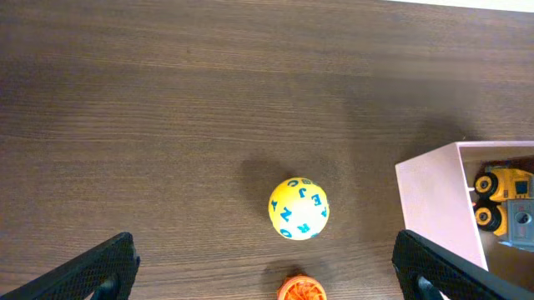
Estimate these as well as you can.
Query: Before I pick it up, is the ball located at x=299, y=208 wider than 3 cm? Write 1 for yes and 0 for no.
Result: 1
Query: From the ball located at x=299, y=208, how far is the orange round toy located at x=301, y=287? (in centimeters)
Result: 9.1 cm.
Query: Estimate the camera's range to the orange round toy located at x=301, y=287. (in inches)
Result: 11.4 in.
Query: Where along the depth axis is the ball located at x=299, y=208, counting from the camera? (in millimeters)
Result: 271 mm.
